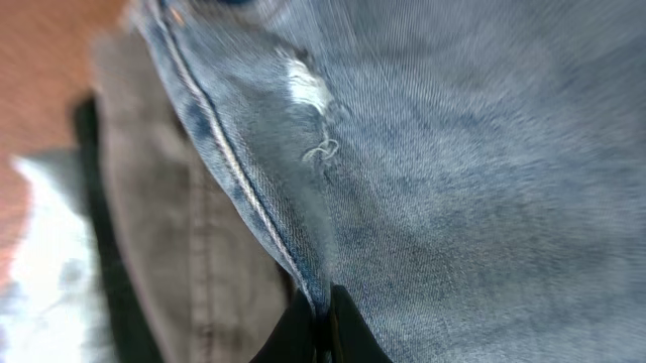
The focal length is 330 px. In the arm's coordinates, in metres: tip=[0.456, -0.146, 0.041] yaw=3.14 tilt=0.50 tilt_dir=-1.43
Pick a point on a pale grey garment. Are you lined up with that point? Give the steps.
Pale grey garment: pixel (203, 271)
Going straight down, the gripper lands at: (324, 281)
Offset right in the picture ≈ -0.043 m
Offset up in the picture ≈ 0.004 m
Picture right, in the arm's axes = (cos(yaw), sin(yaw)) = (cos(3.14), sin(3.14)) = (-1.000, 0.002)
Picture up, in the arm's axes = (-sin(yaw), cos(yaw)) = (-0.002, -1.000)
Move = offset right × picture right + offset up × picture up = -0.043 × (-1.000, 0.002) + 0.004 × (-0.002, -1.000) = (0.043, -0.004) m
Goal = tip + move = (0.456, -0.146) + (0.043, -0.004) = (0.499, -0.150) m
Length of the move = √(0.043² + (-0.004)²) = 0.043 m
Lined up (within 0.02 m)? 0.043 ≥ 0.02, so no
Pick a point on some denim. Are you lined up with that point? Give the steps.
Denim: pixel (416, 129)
Going straight down, the gripper lands at: (324, 281)
Offset right in the picture ≈ 0.035 m
Offset up in the picture ≈ 0.057 m
Picture right, in the arm's axes = (cos(yaw), sin(yaw)) = (cos(3.14), sin(3.14)) = (-1.000, 0.002)
Picture up, in the arm's axes = (-sin(yaw), cos(yaw)) = (-0.002, -1.000)
Move = offset right × picture right + offset up × picture up = 0.035 × (-1.000, 0.002) + 0.057 × (-0.002, -1.000) = (-0.035, -0.057) m
Goal = tip + move = (0.456, -0.146) + (-0.035, -0.057) = (0.421, -0.203) m
Length of the move = √((-0.035)² + (-0.057)²) = 0.067 m
Lined up (within 0.02 m)? 0.067 ≥ 0.02, so no
